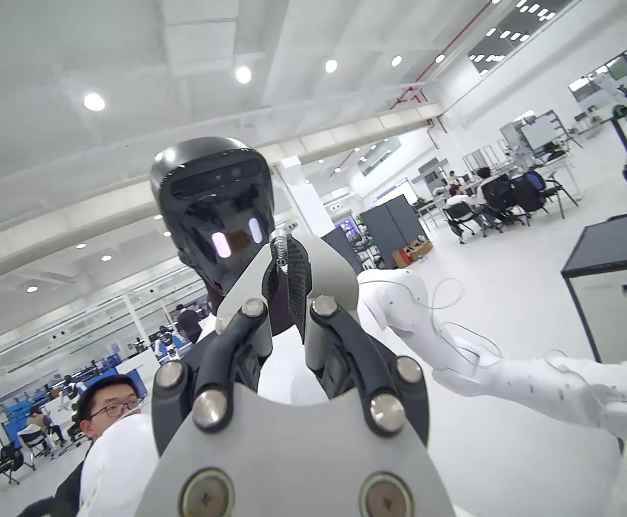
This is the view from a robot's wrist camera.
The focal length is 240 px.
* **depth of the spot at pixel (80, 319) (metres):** 5.56
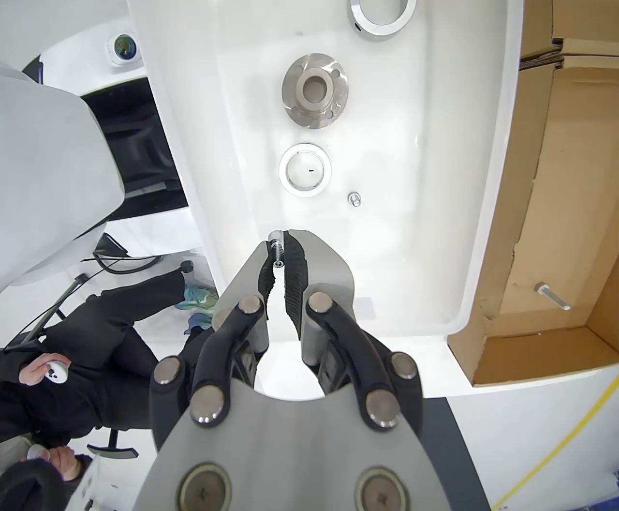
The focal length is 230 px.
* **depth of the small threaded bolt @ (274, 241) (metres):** 0.13
